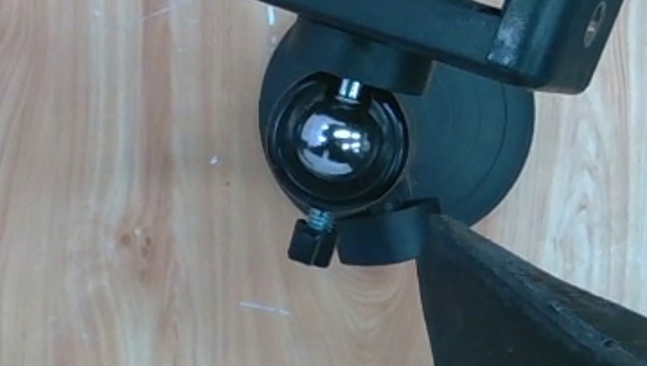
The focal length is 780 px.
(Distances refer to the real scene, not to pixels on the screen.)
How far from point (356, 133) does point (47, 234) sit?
0.877 ft

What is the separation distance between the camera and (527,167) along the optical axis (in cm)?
33.8

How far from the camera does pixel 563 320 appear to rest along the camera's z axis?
10.1 centimetres

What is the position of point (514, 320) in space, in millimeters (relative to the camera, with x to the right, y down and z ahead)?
(25, 18, 111)

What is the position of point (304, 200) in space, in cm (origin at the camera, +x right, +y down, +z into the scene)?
(-0.4, 0.3, 15.2)

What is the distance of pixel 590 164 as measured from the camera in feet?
1.10

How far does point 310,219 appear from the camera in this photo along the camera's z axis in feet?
0.52

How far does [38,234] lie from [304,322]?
0.14 m

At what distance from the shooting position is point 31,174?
1.201ft

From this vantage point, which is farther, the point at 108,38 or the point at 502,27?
the point at 108,38

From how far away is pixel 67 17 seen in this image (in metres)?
0.35

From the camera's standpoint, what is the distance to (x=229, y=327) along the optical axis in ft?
1.19

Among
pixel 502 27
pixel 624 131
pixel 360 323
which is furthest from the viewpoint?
pixel 360 323

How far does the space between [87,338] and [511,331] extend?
0.30 meters

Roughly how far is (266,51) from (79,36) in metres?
0.09

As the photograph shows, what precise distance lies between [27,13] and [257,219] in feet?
0.49

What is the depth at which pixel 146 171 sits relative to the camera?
359 millimetres

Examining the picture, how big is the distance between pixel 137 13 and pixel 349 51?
0.24 metres

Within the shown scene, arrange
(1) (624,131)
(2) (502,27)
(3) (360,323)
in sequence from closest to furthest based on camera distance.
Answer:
(2) (502,27)
(1) (624,131)
(3) (360,323)

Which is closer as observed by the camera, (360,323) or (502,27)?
(502,27)

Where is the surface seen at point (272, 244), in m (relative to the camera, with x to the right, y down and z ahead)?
(-0.025, 0.028, 0.356)

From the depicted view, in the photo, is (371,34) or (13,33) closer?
(371,34)

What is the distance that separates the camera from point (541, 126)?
33.5cm
